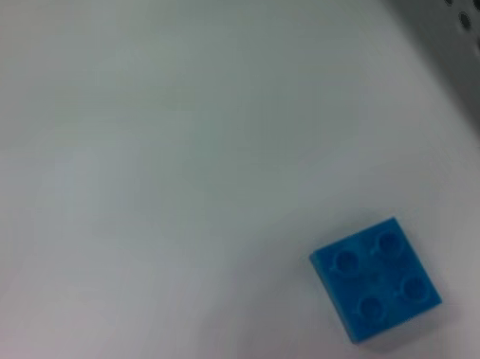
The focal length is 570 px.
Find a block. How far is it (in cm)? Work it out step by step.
Position in the image: (375, 278)
Edges: (331, 300), (418, 257)
Span in pixels = √((418 - 331)² + (300 - 257)²) = 97 px
True span ≈ 3.3 cm
Distance from the camera = focal length × true span / span in pixels = 570 × 3.3 / 97 = 19.4 cm
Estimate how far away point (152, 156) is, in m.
0.221
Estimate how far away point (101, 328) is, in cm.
20.1
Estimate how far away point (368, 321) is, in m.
0.187
